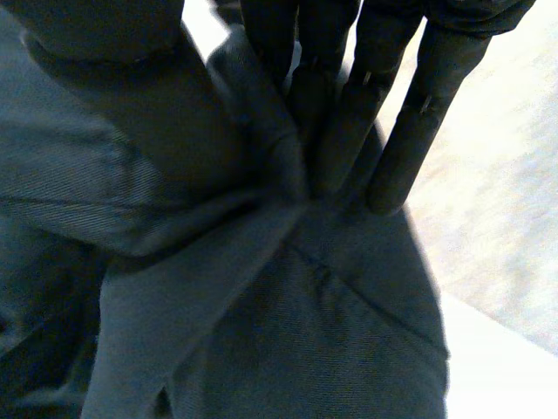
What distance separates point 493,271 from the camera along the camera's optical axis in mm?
584

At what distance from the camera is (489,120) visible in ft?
1.920

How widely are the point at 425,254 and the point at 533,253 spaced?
6.89 inches

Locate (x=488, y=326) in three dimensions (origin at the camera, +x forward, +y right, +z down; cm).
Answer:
(55.5, 34.7, 19.6)

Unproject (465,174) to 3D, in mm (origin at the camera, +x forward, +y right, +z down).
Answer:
(617, 342, -59)

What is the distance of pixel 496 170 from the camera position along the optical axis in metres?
0.580

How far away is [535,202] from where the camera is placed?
1.770ft

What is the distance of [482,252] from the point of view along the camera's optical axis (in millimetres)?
598

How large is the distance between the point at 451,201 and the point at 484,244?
0.095 meters

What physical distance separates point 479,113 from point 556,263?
270 millimetres

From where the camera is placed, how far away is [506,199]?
1.866 ft

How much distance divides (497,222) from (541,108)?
19.0 centimetres

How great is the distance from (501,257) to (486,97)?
27.6 centimetres

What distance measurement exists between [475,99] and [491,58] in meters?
0.069

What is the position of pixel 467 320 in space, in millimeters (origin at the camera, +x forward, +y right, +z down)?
(557, 314, 187)

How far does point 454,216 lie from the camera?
632 mm

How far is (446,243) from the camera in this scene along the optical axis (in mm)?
644

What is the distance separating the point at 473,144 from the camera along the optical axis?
605mm
